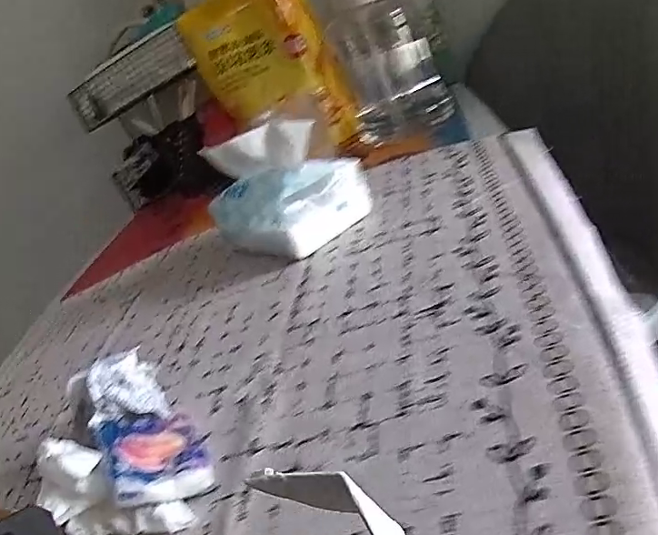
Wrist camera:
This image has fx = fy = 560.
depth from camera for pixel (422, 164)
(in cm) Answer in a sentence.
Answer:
The distance from the camera to pixel (422, 164) is 58.0 cm.
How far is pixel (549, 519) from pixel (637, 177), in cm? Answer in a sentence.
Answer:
The Euclidean distance from pixel (549, 519) to pixel (637, 177) measures 70.6 cm.
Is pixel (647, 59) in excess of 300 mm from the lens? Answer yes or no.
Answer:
yes
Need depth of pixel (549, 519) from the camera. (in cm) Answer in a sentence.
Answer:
The distance from the camera to pixel (549, 519) is 17.6 cm.
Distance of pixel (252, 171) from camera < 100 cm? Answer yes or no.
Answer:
yes
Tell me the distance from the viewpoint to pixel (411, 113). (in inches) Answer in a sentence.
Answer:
From the viewpoint of this photo, pixel (411, 113) is 27.0 in away.
